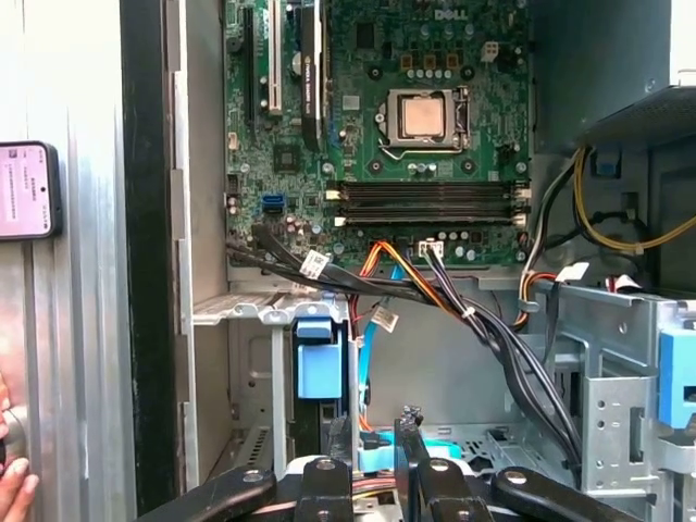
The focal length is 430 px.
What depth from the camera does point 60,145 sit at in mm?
356

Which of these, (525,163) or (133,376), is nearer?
(133,376)

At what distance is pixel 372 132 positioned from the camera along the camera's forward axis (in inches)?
13.59

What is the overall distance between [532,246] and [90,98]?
38.5cm

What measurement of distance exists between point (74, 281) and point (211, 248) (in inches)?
5.71

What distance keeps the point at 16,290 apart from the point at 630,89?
472 mm

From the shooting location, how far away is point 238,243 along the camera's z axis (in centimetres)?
34.1

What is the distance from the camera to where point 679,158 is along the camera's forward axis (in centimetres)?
32.9

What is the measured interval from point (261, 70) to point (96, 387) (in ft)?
0.986

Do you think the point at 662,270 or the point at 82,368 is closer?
the point at 662,270

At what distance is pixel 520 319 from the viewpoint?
32.7cm

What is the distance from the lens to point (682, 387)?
20.1 centimetres

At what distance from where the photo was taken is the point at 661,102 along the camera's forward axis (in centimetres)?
23.0

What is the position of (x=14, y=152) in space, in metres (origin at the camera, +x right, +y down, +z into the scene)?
(-0.270, -0.092, 0.344)

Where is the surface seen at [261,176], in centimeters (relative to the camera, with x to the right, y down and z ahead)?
(-6.9, -7.1, 34.4)

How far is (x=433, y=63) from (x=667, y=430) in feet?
0.950

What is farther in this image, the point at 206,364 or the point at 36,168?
the point at 36,168

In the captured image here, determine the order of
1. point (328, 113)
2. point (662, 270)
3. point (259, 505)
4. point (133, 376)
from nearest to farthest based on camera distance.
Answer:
point (259, 505)
point (133, 376)
point (328, 113)
point (662, 270)

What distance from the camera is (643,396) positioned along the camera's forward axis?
210 mm

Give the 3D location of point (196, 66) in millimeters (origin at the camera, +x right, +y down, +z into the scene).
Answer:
(-100, -130, 280)

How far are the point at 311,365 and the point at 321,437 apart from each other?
0.038 m

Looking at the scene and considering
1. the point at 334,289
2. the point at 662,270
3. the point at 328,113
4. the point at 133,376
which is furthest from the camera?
the point at 662,270

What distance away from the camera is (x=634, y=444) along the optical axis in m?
0.213
